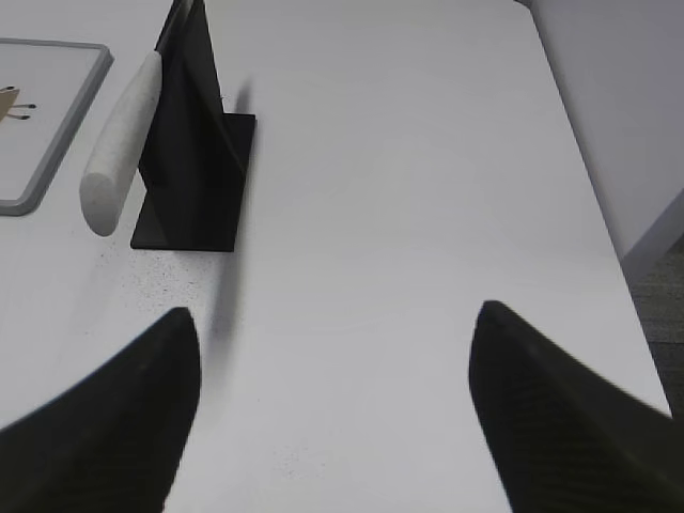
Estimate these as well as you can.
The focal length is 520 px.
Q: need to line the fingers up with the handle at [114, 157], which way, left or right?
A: Left.
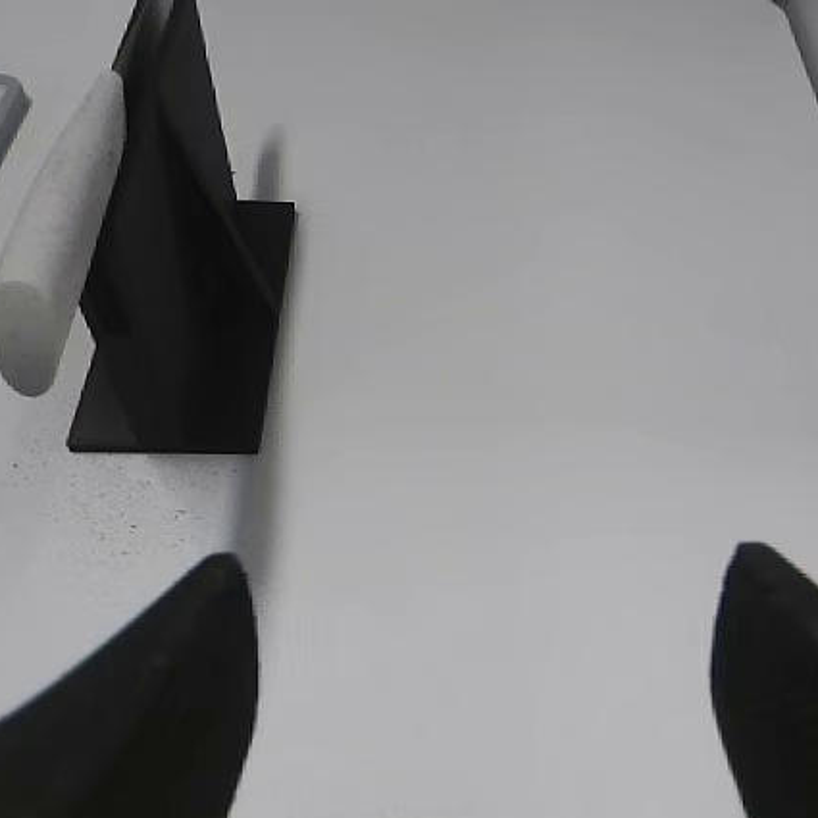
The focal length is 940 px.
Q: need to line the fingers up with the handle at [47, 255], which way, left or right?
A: Left.
